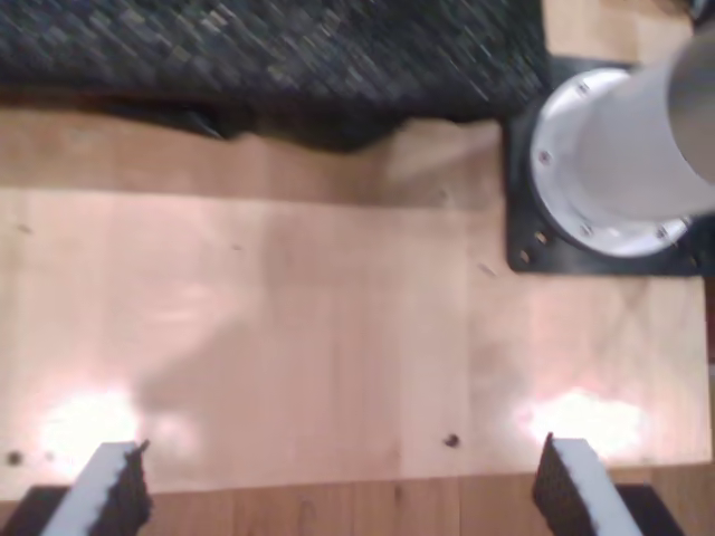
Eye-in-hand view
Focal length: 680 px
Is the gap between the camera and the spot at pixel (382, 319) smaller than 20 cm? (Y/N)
N.
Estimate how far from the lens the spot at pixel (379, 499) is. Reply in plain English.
I'd say 39.7 cm.
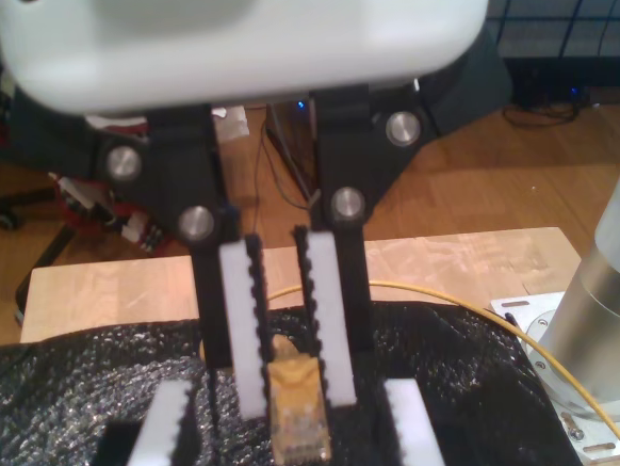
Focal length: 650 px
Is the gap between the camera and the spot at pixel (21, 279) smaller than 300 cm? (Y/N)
Y.
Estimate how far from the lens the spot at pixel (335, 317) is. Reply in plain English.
I'd say 14.2 cm.
